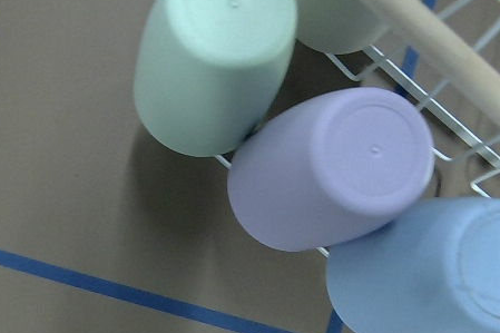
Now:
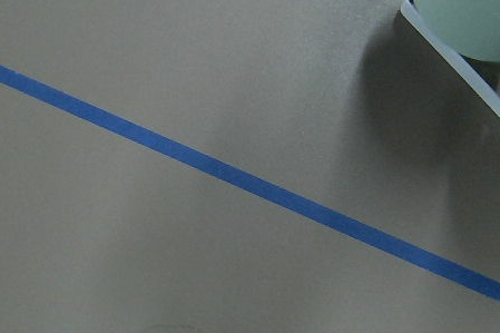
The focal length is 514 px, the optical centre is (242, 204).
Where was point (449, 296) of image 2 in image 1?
out of view
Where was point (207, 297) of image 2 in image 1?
out of view
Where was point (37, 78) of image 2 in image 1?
out of view
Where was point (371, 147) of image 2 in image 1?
[145, 226]
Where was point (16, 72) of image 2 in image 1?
out of view
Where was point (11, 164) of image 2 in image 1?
out of view
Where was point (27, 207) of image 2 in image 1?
out of view
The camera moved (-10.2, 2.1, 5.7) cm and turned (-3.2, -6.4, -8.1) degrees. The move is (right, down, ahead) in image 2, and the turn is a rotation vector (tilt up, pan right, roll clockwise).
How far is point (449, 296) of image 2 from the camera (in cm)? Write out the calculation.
Same point in image 1: out of view, so can't triangulate
Estimated depth ≈ 29.3 cm
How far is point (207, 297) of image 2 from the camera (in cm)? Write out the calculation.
Same point in image 1: out of view, so can't triangulate
Estimated depth ≈ 30.5 cm
